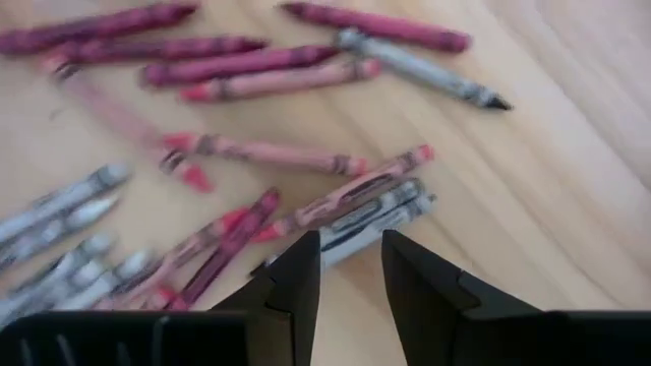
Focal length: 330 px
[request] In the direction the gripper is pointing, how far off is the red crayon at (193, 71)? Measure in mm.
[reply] approximately 60 millimetres
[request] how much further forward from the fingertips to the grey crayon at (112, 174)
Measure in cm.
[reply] approximately 4.1 centimetres
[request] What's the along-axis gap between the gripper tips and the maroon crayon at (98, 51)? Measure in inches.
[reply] approximately 2.4 inches
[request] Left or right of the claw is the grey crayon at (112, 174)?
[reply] left
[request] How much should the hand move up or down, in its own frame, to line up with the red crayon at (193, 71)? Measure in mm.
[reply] up: 51 millimetres
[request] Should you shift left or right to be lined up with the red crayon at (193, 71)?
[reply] left
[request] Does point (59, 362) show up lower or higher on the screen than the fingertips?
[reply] lower
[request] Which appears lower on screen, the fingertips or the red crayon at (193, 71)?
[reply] the fingertips
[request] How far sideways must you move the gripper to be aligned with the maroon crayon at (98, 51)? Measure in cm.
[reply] left: 11.2 centimetres
